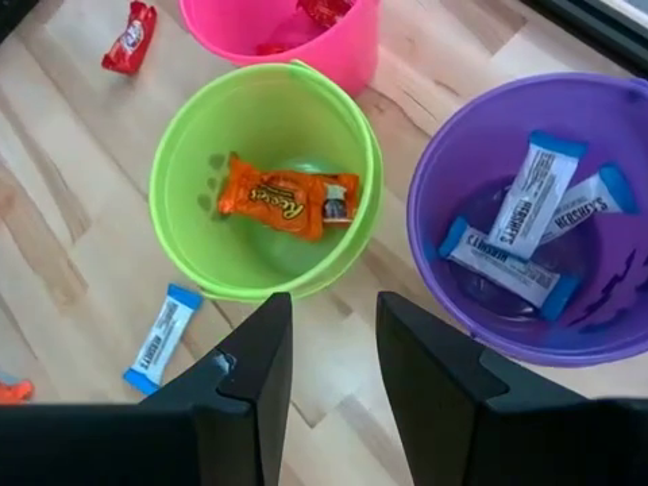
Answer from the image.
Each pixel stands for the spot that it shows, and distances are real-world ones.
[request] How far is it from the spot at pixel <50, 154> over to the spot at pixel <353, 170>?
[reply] 33.9 centimeters
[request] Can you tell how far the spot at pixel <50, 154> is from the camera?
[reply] 45.8 centimeters
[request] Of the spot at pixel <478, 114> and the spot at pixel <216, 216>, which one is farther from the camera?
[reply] The spot at pixel <216, 216>
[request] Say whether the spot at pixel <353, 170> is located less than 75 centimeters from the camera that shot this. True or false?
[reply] True
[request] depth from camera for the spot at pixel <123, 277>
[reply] 40.8 centimeters
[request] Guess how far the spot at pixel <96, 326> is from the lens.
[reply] 40.6 centimeters
